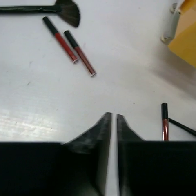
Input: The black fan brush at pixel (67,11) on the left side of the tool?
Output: Yes.
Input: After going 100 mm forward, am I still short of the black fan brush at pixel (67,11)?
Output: Yes.
